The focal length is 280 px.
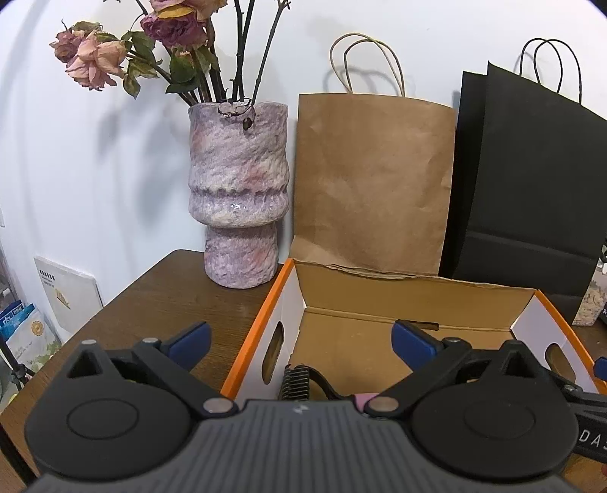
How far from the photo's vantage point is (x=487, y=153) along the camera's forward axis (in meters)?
0.248

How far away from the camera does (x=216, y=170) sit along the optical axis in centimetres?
29.9

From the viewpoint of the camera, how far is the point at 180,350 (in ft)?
0.342

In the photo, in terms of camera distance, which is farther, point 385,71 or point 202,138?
point 385,71

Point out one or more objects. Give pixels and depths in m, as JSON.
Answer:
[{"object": "pet comb", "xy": [296, 382], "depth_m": 0.222}, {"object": "cardboard box", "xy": [417, 291], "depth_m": 0.309}]

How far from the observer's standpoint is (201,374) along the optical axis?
0.799 ft

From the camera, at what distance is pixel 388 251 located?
1.145 feet

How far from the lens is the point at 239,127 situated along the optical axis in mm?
280

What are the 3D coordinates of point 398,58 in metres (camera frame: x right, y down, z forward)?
(0.136, -0.273, 0.311)

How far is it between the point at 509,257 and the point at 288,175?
304mm

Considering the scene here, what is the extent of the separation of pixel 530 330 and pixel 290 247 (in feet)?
1.164

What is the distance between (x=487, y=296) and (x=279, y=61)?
1.410 ft

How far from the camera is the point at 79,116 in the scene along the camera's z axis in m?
0.442

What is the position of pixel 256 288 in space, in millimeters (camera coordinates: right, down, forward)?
(-63, 49, 387)

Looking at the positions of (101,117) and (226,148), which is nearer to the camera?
(226,148)

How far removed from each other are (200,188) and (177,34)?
7.11 inches

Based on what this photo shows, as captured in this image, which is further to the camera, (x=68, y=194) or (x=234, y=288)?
(x=68, y=194)

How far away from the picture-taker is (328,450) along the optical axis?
4.5 centimetres
